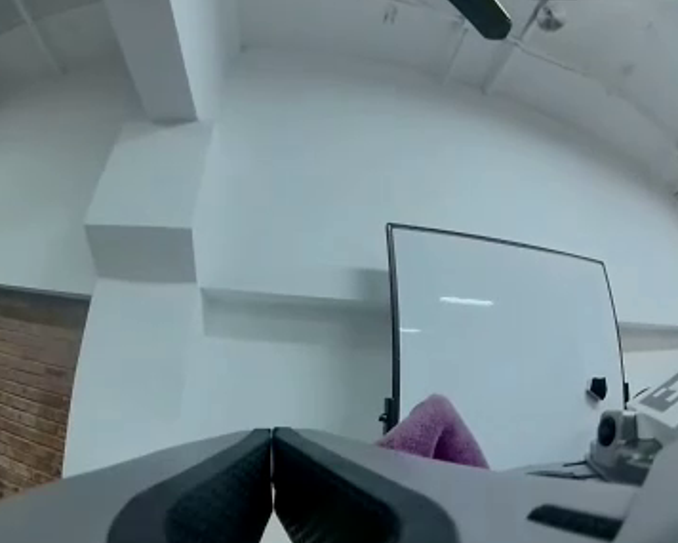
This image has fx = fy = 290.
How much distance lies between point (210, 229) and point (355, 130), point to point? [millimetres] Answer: approximately 890 millimeters
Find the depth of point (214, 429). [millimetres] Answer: approximately 893 millimeters
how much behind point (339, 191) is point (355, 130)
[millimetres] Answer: approximately 185 millimeters
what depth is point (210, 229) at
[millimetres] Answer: approximately 1014 millimeters
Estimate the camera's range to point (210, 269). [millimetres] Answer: approximately 962 millimeters
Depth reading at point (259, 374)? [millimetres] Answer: approximately 1007 millimeters
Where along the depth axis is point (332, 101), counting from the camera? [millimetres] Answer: approximately 1476 millimeters
